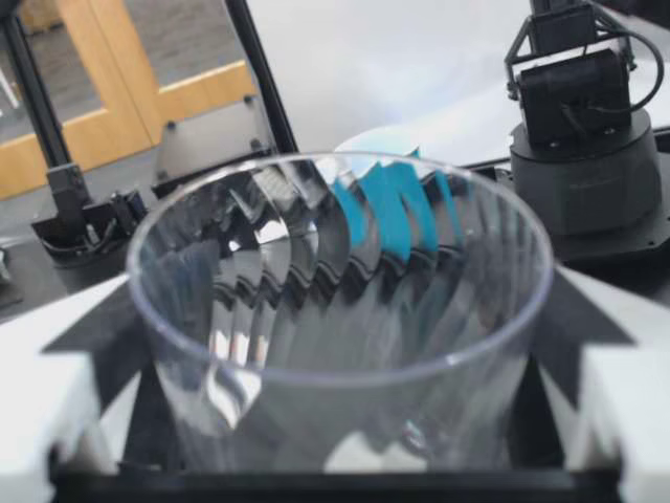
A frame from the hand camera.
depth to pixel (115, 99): 146 inches
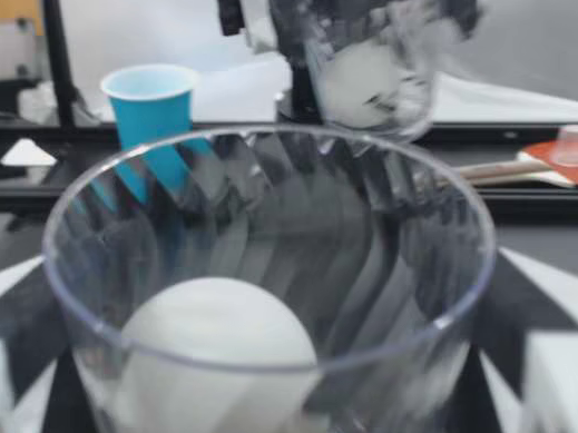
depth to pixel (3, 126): 34 inches
